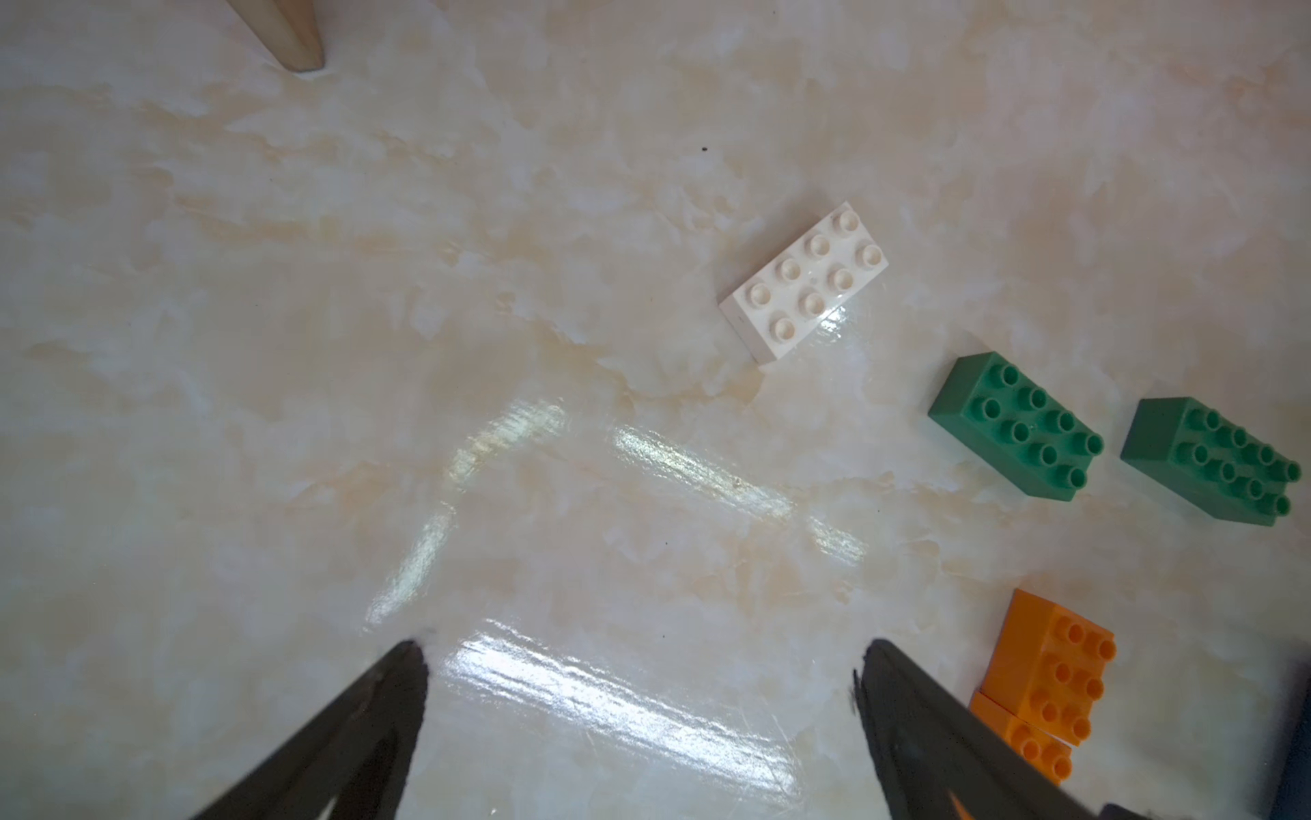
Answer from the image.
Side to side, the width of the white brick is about 2.9 cm.
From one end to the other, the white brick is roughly 6.7 cm.
